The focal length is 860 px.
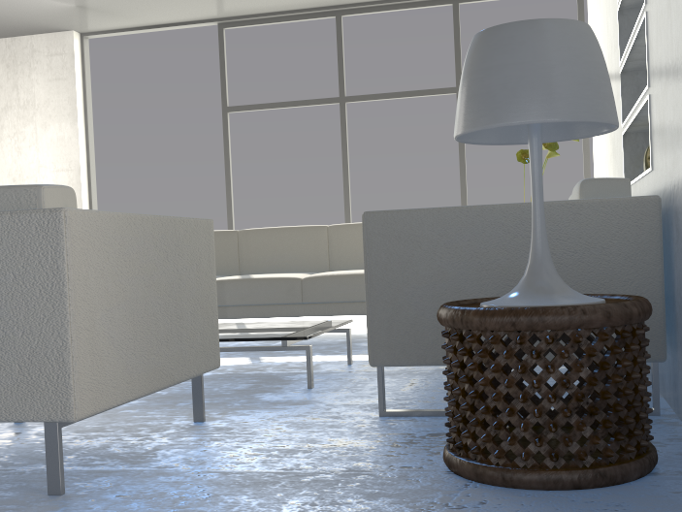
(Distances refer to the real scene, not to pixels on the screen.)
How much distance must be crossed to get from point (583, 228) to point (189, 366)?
43.8 inches

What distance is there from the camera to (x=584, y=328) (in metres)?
1.63

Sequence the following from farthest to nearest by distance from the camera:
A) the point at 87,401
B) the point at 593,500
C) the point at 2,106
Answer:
the point at 2,106 > the point at 87,401 > the point at 593,500

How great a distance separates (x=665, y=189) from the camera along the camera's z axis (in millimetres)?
2353

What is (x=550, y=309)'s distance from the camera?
1634 millimetres

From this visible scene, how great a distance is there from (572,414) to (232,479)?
0.73 metres

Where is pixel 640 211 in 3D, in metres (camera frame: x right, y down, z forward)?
(0.79, -0.12, 2.24)

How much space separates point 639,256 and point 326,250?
302cm

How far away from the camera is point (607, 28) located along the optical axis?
409 centimetres

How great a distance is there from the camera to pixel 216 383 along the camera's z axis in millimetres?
3299

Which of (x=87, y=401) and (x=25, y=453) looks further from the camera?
(x=25, y=453)

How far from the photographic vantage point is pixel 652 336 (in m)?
2.24

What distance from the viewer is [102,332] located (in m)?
1.87

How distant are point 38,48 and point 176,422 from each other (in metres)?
5.91

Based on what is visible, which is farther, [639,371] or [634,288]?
[634,288]

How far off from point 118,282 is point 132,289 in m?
0.07

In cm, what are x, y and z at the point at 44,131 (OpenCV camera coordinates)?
(-258, -108, 755)

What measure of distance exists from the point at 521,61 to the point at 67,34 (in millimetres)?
6564

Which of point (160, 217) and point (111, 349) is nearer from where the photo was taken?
point (111, 349)

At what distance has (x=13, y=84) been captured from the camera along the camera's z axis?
25.0ft

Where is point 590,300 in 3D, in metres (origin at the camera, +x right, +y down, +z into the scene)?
(0.52, 0.09, 1.77)

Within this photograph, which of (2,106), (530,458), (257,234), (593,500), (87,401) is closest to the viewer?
(593,500)

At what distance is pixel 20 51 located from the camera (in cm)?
759
